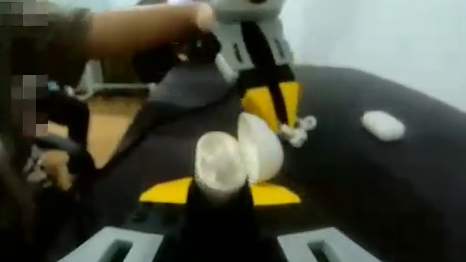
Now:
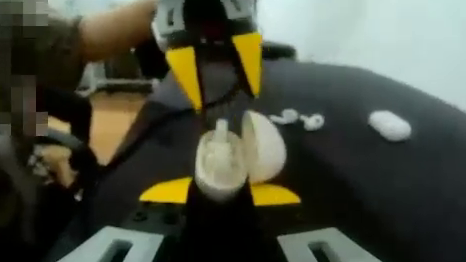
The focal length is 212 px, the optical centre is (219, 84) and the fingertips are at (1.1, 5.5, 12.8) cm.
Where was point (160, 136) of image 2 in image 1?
[157, 138]
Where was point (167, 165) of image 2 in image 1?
[165, 165]
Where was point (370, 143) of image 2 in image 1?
[365, 143]
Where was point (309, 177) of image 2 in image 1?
[306, 177]
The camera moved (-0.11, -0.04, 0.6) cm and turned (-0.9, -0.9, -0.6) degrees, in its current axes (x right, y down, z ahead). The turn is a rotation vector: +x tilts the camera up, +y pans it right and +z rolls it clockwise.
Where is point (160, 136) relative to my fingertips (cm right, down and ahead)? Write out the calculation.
In image 1: (157, 138)
Lens distortion: small
With the camera's turn undone = (157, 138) rotated by (0.9, 0.9, 0.6) degrees = (160, 134)
Parallax in y = 134 - 136 = -2 px, too small to triangulate
Depth by eye ≈ 19.4 cm
Right of the camera ≈ -5.6 cm
Down from the camera ≈ 5.0 cm
Offset = (right, down, depth) - fingertips = (-5.6, 5.0, 19.4) - (1.1, 5.5, 12.8) = (-6.7, -0.5, 6.6) cm
Would the fingertips close on that exact spot? no
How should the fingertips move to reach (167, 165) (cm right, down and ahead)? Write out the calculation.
In image 1: (165, 165)
Lens distortion: small
With the camera's turn undone = (165, 165) rotated by (0.9, 0.9, 0.6) degrees = (168, 160)
Parallax in y = 160 - 165 = -5 px, too small to triangulate
Depth by eye ≈ 15.1 cm
Right of the camera ≈ -4.0 cm
Down from the camera ≈ 6.2 cm
Offset = (right, down, depth) - fingertips = (-4.0, 6.2, 15.1) - (1.1, 5.5, 12.8) = (-5.1, 0.7, 2.3) cm
Would the fingertips close on that exact spot? no
